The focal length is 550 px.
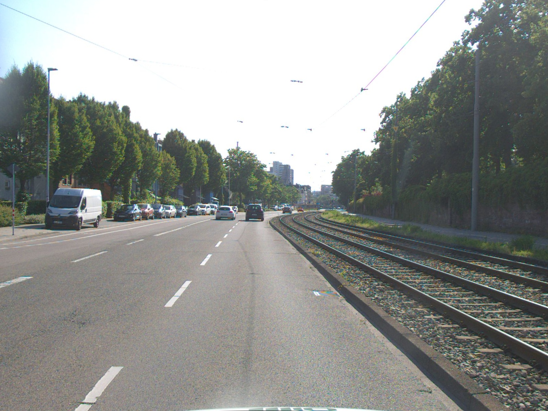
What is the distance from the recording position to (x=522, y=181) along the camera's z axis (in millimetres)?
27176

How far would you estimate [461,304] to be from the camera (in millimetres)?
9607

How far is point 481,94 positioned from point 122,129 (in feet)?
125

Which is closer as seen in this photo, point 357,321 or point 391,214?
point 357,321

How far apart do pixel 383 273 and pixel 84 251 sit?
960 centimetres

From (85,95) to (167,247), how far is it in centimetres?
3916

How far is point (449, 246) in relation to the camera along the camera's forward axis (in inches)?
906

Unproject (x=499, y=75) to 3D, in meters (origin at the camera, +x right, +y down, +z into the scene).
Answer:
(14.60, -8.02, 36.14)

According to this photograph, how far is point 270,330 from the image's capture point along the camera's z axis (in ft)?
22.5

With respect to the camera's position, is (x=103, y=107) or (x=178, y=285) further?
(x=103, y=107)

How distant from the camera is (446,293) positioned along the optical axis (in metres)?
10.8

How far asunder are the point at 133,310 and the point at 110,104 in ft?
183

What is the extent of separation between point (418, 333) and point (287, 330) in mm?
1592

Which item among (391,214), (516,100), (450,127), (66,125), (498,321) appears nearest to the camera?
(498,321)

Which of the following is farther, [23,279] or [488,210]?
[488,210]

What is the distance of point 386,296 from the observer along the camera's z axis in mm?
10039

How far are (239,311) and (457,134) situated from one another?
112 ft

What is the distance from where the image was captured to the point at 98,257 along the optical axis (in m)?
15.8

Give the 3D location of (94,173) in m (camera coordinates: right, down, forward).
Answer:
(-16.68, -2.84, 51.10)

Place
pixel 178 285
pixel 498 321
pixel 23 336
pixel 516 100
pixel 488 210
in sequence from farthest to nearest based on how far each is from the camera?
pixel 516 100 > pixel 488 210 > pixel 178 285 > pixel 498 321 > pixel 23 336

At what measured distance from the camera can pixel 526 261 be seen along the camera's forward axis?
16720 millimetres

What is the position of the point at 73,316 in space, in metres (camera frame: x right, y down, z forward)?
(-2.77, 1.46, 7.60)

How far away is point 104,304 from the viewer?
860cm
